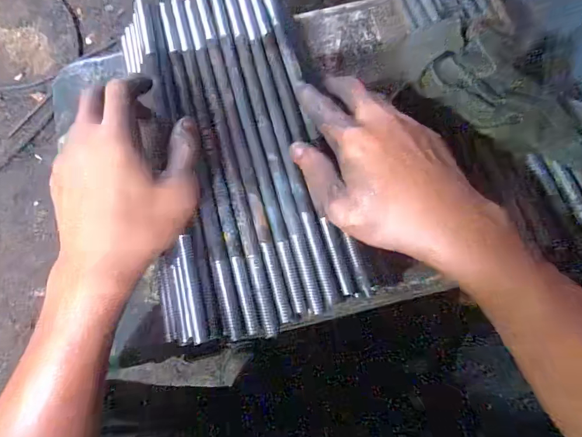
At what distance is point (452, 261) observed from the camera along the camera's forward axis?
9.08 inches

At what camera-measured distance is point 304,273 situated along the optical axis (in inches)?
10.93

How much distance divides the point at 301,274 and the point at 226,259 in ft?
0.189

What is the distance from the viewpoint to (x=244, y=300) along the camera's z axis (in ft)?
0.893

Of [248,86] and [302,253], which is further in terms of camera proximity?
[248,86]

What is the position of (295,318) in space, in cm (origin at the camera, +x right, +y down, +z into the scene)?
(0.2, 7.2, 27.4)

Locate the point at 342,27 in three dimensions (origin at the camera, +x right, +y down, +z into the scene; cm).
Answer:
(5.6, -20.7, 39.4)

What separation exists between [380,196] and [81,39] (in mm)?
877

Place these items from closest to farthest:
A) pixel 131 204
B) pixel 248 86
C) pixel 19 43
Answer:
pixel 131 204 → pixel 248 86 → pixel 19 43

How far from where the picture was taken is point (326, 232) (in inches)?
11.19

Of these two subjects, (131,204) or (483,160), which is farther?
(483,160)

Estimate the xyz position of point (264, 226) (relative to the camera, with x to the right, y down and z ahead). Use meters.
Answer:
(-0.021, 0.006, 0.284)

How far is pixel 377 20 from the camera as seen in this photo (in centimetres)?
39.7

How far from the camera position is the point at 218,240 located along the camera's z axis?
0.919 feet

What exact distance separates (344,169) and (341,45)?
0.212m

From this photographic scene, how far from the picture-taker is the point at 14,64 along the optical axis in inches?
30.93

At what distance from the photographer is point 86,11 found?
811 mm

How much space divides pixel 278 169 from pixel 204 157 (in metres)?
0.061

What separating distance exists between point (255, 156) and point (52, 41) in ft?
2.671

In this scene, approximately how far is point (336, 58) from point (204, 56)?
14.7 centimetres

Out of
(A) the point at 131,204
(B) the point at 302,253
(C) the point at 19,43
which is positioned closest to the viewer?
(A) the point at 131,204

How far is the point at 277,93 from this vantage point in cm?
31.3
